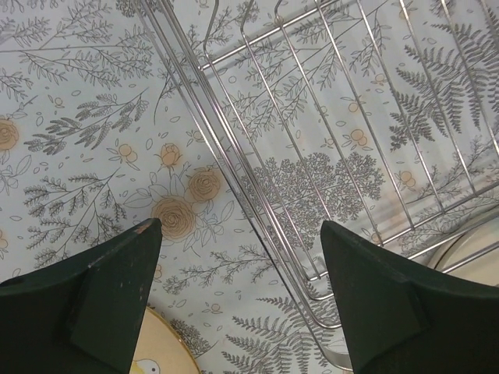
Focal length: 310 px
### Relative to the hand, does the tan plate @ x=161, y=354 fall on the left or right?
Left

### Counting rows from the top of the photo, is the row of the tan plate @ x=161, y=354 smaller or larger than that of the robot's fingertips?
Larger

